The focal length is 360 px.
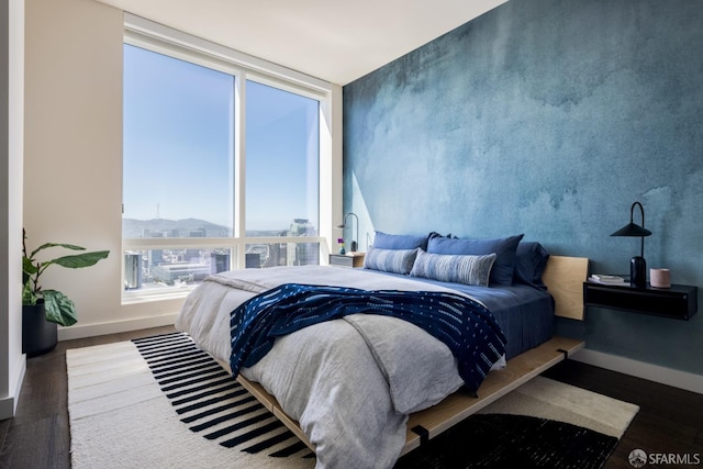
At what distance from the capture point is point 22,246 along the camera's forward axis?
2.77 metres

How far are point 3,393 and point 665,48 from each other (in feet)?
15.0

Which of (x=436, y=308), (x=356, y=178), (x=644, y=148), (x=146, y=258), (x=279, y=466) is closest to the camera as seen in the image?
(x=279, y=466)

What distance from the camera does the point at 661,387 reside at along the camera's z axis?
2375mm

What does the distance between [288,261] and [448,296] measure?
3195 millimetres

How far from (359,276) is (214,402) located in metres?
1.31

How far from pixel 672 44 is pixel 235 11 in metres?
3.55

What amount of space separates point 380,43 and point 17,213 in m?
3.64

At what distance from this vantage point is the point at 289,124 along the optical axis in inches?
197

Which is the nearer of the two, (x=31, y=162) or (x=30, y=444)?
(x=30, y=444)

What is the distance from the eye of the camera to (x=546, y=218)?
3.04 m

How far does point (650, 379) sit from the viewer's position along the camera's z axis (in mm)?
2475

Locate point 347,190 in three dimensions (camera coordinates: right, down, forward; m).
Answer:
(-0.06, -0.64, 5.20)

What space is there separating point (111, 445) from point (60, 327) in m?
2.14

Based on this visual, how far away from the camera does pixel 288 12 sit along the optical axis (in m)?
3.45

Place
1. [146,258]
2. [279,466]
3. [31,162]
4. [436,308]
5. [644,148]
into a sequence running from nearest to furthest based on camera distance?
[279,466] → [436,308] → [644,148] → [31,162] → [146,258]

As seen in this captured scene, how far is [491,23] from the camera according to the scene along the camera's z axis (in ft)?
11.2

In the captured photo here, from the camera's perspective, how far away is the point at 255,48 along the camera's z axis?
4176 millimetres

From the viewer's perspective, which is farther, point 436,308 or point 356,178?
point 356,178

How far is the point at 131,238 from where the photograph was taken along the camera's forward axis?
3695mm

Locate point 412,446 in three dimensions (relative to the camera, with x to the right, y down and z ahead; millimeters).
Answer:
(253, 879, 1479)

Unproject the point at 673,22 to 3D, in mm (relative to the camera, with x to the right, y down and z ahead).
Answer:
(2169, -1426, 2400)
